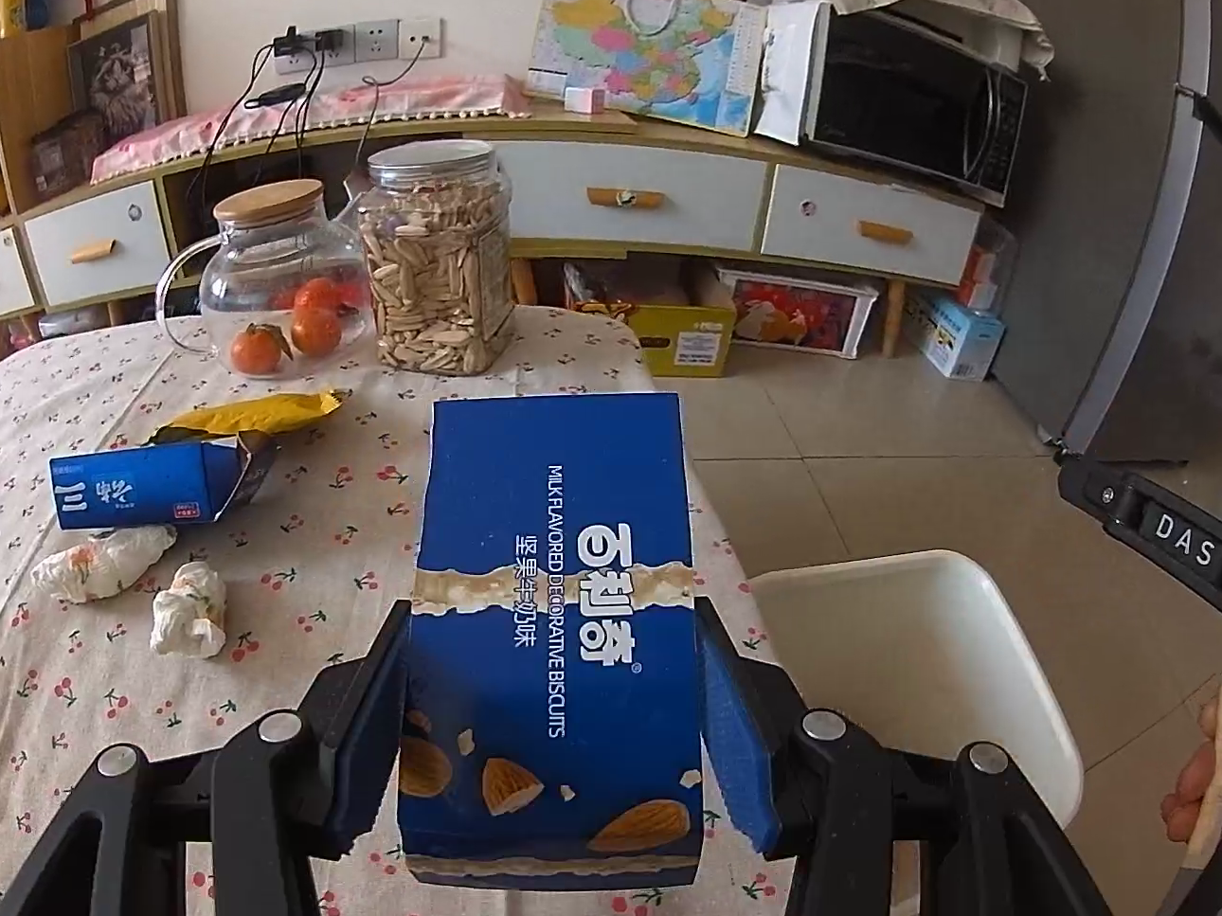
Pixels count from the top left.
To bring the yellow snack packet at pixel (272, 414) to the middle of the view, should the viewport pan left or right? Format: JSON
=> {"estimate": "left"}
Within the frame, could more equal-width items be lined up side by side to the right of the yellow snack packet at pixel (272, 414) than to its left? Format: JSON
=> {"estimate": "yes"}
